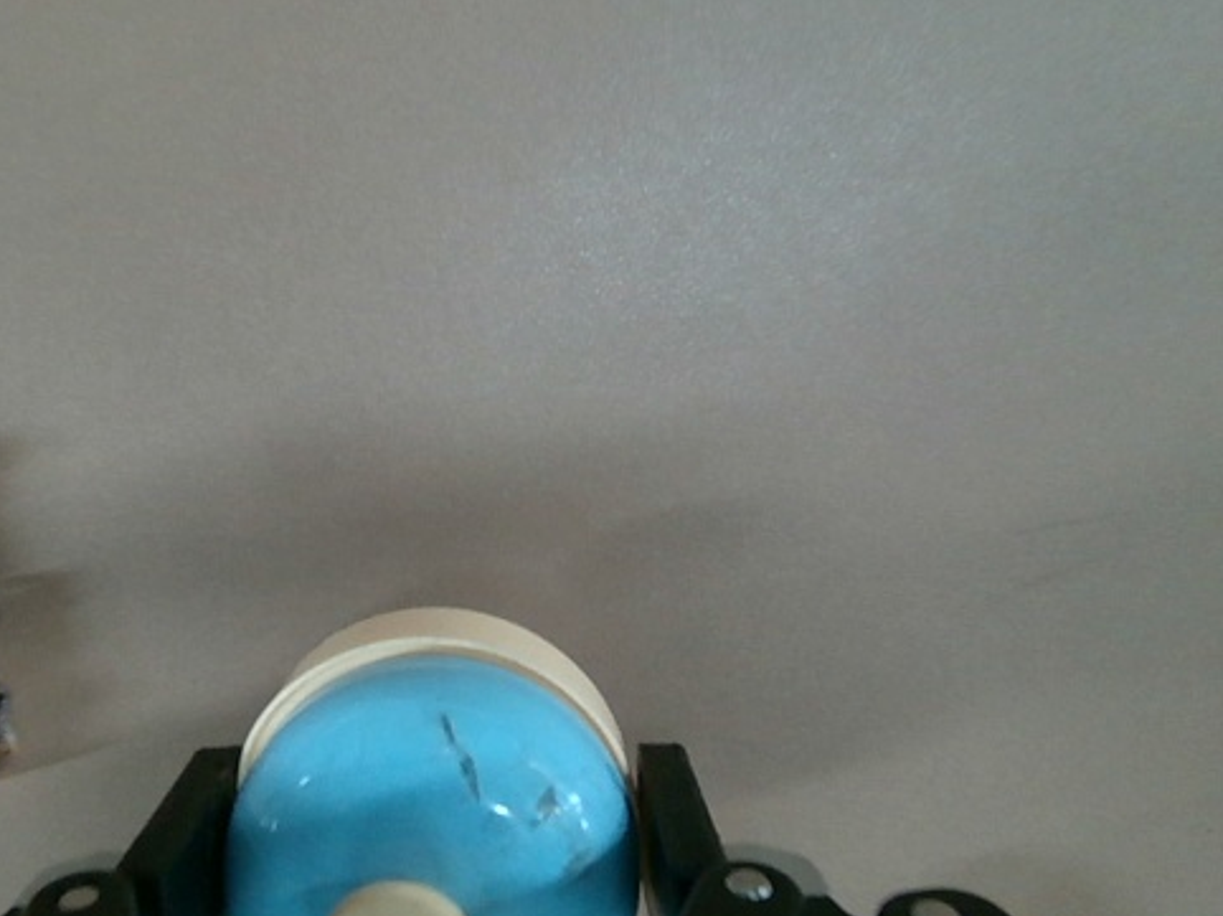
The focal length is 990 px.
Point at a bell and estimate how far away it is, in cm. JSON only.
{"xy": [435, 836], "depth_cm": 12.2}
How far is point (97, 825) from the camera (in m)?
0.228
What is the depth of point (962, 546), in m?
0.214
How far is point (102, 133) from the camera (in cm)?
21.6
